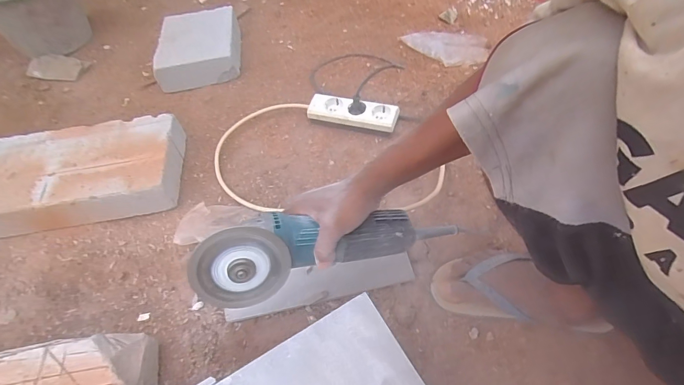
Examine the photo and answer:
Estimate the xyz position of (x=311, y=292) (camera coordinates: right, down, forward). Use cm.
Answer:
(-4.8, 16.0, 60.2)

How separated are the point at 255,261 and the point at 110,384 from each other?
251mm

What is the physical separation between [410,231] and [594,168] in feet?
0.847

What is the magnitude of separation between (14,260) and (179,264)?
0.305 meters

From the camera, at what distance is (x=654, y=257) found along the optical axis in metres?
0.209

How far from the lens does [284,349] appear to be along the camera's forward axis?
1.467 ft

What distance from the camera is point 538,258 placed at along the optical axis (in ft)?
1.094

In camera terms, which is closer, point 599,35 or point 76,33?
point 599,35

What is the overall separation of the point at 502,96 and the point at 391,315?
1.407 feet

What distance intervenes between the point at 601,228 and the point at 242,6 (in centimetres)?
127.4

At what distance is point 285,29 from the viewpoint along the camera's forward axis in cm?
110.2

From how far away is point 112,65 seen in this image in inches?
42.05

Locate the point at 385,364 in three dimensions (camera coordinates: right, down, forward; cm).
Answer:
(5.0, 19.6, 42.8)

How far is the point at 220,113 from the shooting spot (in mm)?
879

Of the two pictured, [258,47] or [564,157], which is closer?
[564,157]

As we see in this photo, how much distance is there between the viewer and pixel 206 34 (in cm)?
96.5

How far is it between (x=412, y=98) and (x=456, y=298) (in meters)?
0.472

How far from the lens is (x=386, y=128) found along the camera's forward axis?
2.515 ft

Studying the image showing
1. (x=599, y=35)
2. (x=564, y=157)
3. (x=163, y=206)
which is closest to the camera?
(x=599, y=35)

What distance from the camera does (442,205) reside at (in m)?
0.693

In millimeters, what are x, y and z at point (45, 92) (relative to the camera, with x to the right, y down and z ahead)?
(-770, -259, 975)

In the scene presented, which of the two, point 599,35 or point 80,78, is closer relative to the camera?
point 599,35

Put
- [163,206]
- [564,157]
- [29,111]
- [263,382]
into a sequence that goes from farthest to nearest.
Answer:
[29,111] → [163,206] → [263,382] → [564,157]
